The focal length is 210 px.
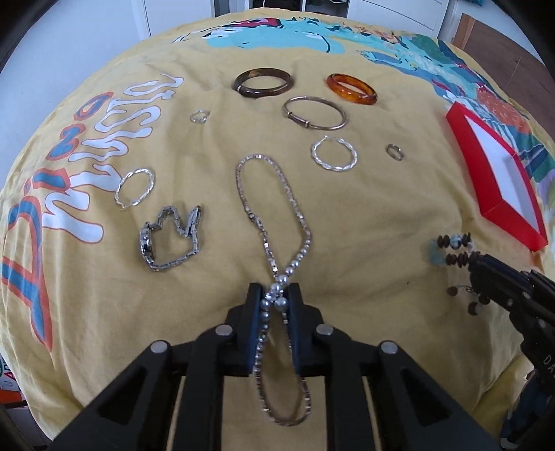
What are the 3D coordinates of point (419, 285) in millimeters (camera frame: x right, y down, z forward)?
(101, 36, 120)

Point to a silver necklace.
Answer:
(269, 208)

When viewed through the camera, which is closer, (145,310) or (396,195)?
(145,310)

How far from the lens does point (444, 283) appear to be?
0.395 ft

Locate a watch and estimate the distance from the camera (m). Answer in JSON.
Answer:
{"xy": [167, 243], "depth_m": 0.125}

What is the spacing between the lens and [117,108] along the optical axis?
0.650 ft

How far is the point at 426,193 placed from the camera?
156mm

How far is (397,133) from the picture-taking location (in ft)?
0.63

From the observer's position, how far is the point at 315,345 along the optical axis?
7.3 cm

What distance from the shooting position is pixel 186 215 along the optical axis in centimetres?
13.5

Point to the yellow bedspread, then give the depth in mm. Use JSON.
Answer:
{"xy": [382, 215], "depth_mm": 143}

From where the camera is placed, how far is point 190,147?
162mm

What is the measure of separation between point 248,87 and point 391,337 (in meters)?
0.29

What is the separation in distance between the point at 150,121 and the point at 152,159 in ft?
0.23

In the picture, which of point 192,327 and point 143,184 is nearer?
point 192,327

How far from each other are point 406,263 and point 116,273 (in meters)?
0.20

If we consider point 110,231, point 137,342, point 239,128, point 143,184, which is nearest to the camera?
point 137,342

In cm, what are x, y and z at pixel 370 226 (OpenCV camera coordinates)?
(6.7, -0.5, 13.8)

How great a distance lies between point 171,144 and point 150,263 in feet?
0.36

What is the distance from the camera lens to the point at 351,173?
16.1cm
